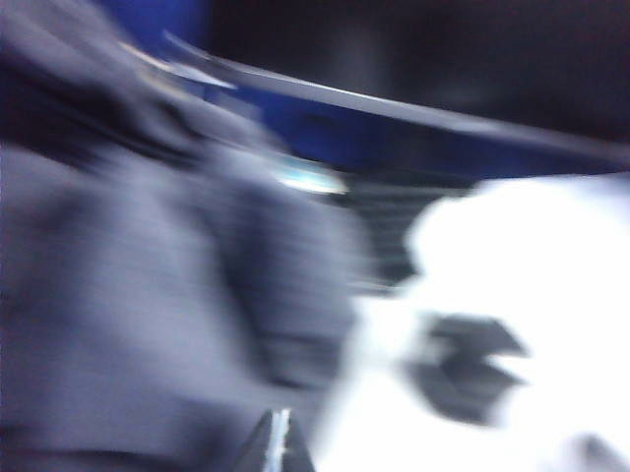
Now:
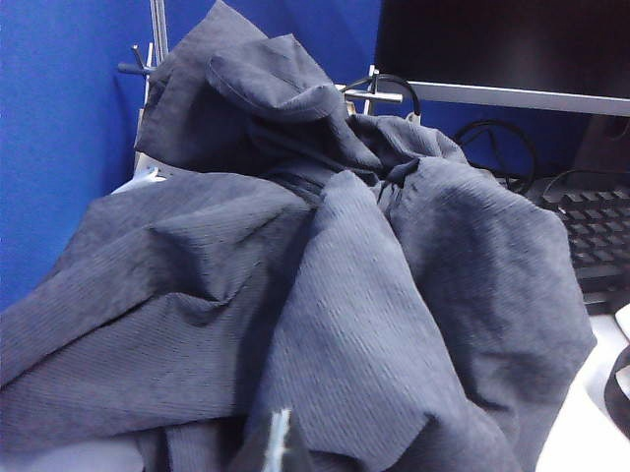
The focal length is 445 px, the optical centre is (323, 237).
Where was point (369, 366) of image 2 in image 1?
[141, 359]
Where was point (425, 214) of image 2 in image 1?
[225, 205]
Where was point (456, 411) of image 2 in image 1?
[229, 395]
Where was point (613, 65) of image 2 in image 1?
[419, 78]
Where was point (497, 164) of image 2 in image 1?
[327, 157]
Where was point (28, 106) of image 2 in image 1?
out of view
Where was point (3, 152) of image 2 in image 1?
out of view
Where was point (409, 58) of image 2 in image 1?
[237, 44]
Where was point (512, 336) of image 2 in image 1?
[301, 320]
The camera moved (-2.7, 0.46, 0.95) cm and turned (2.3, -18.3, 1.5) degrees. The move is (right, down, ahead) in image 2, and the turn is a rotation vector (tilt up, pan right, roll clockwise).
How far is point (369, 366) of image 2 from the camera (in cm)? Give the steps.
Match in image 1: (141, 359)
Lens distortion: small
With the camera's turn undone = (141, 359) rotated by (-2.3, 18.3, -1.5) degrees = (294, 372)
Disparity in x = 294 - 369 = -75 px
Pixels from centre = 294 - 323 = -29 px
Depth = (focal length · move right - pixels from centre · move ahead) / disparity = (445 · (-2.7) - (-29) · 0.95) / (-75) = (-1201.5 - (-27.55)) / (-75) = -1173.95 / (-75) = 15.7 cm
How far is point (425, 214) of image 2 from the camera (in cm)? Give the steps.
Match in image 1: (225, 205)
Lens distortion: small
With the camera's turn undone = (225, 205) rotated by (-2.3, 18.3, -1.5) degrees = (368, 224)
Disparity in x = 368 - 425 = -57 px
Pixels from centre = 368 - 323 = 45 px
Depth = (focal length · move right - pixels from centre · move ahead) / disparity = (445 · (-2.7) - 45 · 0.95) / (-57) = (-1201.5 - 42.75) / (-57) = -1244.25 / (-57) = 21.8 cm
